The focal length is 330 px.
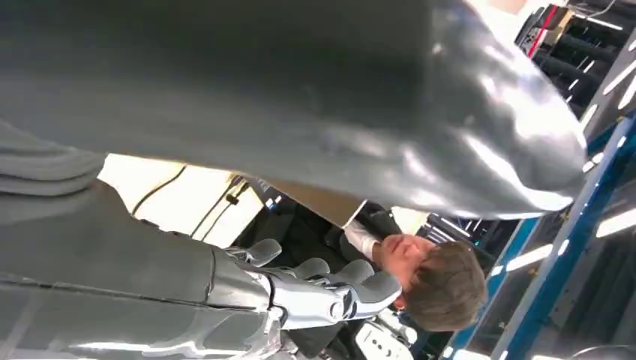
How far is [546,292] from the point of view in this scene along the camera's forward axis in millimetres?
3575

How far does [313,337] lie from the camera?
3.291 ft

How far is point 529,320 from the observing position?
352.0 centimetres

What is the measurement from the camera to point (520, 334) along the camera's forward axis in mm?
3484
